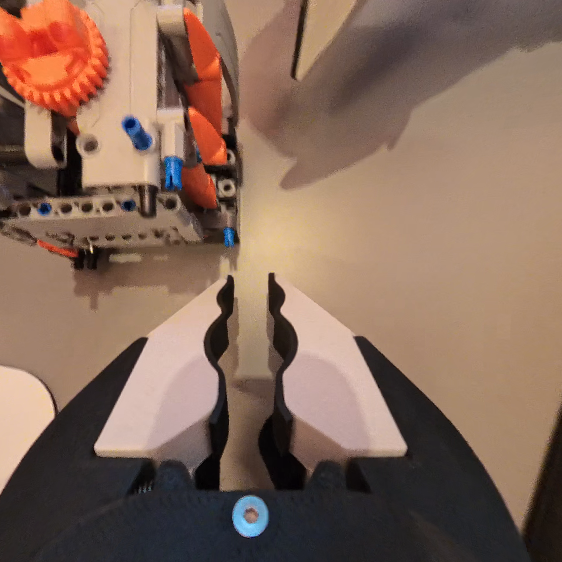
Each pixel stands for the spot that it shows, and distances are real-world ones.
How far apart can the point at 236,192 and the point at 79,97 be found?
0.258 feet

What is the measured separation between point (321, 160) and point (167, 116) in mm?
123

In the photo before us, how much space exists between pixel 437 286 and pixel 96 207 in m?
0.183

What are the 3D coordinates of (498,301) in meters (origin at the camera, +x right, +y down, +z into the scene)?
(0.126, 0.014, 0.189)

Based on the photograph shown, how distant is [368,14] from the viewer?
0.692 ft

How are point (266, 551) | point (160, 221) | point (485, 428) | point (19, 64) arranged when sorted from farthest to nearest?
point (485, 428) > point (160, 221) > point (19, 64) > point (266, 551)

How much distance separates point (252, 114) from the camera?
0.645 ft

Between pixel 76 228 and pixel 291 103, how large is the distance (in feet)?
0.491

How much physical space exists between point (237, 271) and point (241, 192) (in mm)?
49

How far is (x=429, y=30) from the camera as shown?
8.34 inches

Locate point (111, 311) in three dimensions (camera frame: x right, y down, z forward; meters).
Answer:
(-0.105, 0.019, 0.172)

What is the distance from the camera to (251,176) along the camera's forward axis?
0.191 metres

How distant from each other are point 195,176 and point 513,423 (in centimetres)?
21.6

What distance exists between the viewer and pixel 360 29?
0.686 ft

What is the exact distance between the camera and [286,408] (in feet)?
0.228

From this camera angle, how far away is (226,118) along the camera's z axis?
15.5cm

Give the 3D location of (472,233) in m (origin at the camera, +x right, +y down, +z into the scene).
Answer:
(0.112, -0.027, 0.194)

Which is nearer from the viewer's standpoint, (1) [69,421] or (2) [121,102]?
(1) [69,421]

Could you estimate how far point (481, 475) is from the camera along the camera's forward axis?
2.33 inches

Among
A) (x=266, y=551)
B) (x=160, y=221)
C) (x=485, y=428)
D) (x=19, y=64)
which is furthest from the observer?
(x=485, y=428)

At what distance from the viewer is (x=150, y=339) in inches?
3.47

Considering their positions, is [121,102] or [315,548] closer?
[315,548]

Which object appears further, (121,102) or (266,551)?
(121,102)
